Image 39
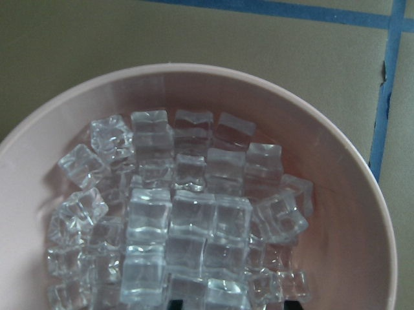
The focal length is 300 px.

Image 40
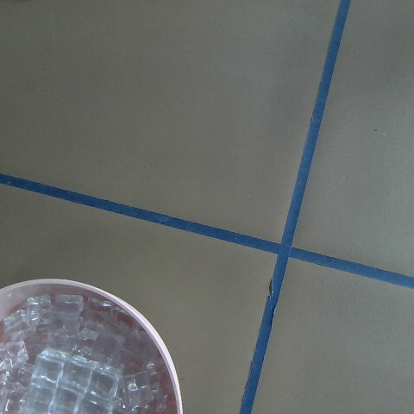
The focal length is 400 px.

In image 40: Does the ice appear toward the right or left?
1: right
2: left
2
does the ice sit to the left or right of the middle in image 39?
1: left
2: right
1
